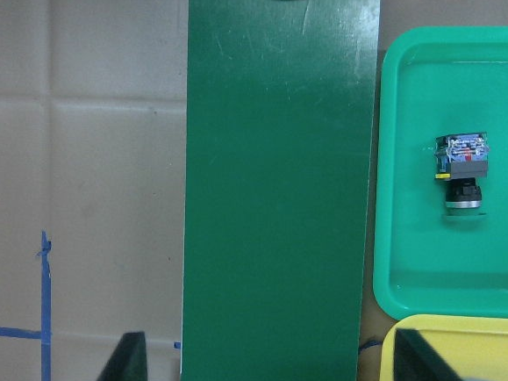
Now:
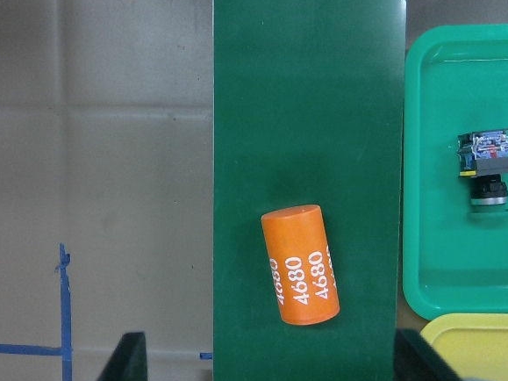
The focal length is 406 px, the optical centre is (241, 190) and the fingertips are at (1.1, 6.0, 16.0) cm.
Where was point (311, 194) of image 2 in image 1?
[280, 194]
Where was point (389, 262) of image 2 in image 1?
[354, 261]
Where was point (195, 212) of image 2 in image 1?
[173, 206]
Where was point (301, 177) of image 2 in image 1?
[271, 177]
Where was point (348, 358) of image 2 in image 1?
[313, 354]
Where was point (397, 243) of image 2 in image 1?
[362, 245]
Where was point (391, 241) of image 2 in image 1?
[357, 242]
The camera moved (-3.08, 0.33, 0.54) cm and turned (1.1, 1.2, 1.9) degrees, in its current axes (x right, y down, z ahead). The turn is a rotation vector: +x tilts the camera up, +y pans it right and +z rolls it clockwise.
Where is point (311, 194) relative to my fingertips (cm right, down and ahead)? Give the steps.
In image 1: (280, 194)
Lens distortion: small
Without the rotation = (280, 194) rotated by (-1.1, -1.2, -1.9) degrees = (272, 201)
Parallax in x = 272 - 311 = -39 px
Pixels from centre = 272 - 241 = 31 px
Depth = (focal length * move right - pixels from centre * move ahead) / parallax = (406 * (-3.08) - 31 * 0.54) / (-39) = (-1250.48 - 16.74) / (-39) = -1267.22 / (-39) = 32.5 cm
Right of the camera = (x - centre x) * depth / focal length = (311 - 241) * 32.5 / 406 = 5.6 cm
Down from the camera = (y - centre y) * depth / focal length = (194 - 190) * 32.5 / 406 = 0.3 cm
Offset = (right, down, depth) - fingertips = (5.6, 0.3, 32.5) - (1.1, 6.0, 16.0) = (4.5, -5.7, 16.5) cm
Would closing now pinch that exact spot? no
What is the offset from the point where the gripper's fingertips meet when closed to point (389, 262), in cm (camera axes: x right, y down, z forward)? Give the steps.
In image 1: (354, 261)
Lens distortion: small
Without the rotation = (354, 261) rotated by (-1.1, -1.2, -1.9) degrees = (348, 265)
Parallax in x = 348 - 389 = -41 px
Pixels from centre = 348 - 241 = 107 px
Depth = (focal length * move right - pixels from centre * move ahead) / parallax = (406 * (-3.08) - 107 * 0.54) / (-41) = (-1250.48 - 57.78) / (-41) = -1308.26 / (-41) = 31.9 cm
Right of the camera = (x - centre x) * depth / focal length = (389 - 241) * 31.9 / 406 = 11.6 cm
Down from the camera = (y - centre y) * depth / focal length = (262 - 190) * 31.9 / 406 = 5.7 cm
Offset = (right, down, depth) - fingertips = (11.6, 5.7, 31.9) - (1.1, 6.0, 16.0) = (10.5, -0.3, 15.9) cm
Would closing now pinch that exact spot? no
